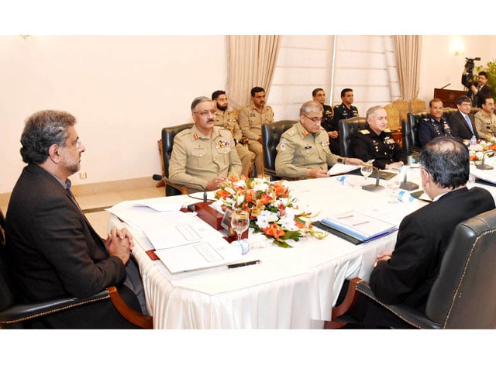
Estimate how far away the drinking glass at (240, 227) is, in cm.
178.2
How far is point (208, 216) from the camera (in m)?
2.11
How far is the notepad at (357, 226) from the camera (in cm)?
209.4
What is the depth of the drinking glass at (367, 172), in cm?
280.3
